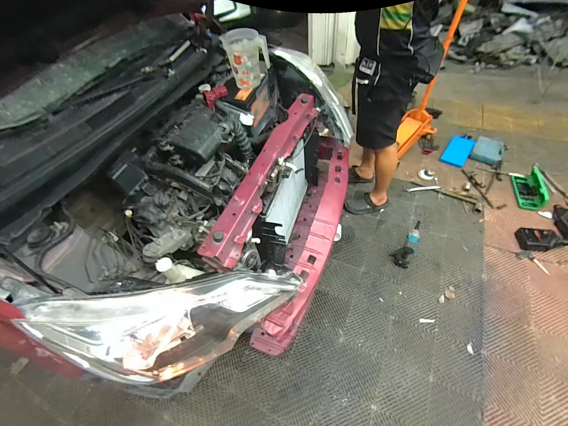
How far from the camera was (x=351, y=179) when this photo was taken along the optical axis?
1.990m

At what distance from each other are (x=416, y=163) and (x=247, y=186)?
1.755 meters

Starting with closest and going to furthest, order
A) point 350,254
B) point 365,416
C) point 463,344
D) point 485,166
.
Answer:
point 365,416 → point 463,344 → point 350,254 → point 485,166

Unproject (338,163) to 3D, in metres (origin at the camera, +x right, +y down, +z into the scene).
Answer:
(0.268, -0.242, 1.298)

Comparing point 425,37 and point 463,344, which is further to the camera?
point 463,344

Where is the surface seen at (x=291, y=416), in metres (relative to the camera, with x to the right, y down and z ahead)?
(0.033, 0.889, 1.148)

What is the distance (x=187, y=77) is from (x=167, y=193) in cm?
55.6

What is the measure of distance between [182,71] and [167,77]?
98 millimetres

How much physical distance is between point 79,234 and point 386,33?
130.1 centimetres

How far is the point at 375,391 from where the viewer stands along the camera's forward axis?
1.184 meters

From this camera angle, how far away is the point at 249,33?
43.83 inches

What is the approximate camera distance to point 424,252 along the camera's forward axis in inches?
62.23

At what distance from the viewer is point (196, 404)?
1.203 metres

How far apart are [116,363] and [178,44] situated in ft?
4.175

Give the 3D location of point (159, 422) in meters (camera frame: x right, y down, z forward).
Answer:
(-0.557, 0.940, 1.178)

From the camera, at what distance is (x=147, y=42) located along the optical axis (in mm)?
1155

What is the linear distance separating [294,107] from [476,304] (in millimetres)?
1368

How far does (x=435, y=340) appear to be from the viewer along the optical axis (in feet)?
4.213

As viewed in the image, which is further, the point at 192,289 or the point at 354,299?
the point at 354,299

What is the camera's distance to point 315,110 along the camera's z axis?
1200mm

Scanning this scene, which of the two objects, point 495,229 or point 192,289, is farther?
point 495,229

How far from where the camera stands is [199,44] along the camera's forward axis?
124.3 cm

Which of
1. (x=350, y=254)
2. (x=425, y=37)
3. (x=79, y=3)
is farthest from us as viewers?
(x=350, y=254)
